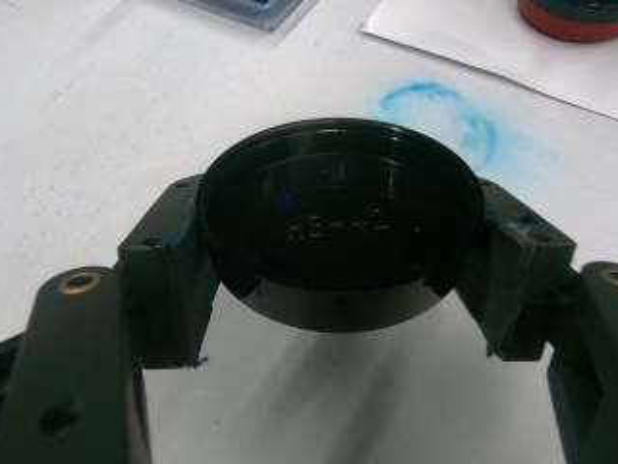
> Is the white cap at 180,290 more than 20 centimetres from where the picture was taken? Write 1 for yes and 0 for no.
Not in view.
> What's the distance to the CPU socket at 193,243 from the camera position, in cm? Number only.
Can't see any CPU socket.
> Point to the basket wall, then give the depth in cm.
Not found.
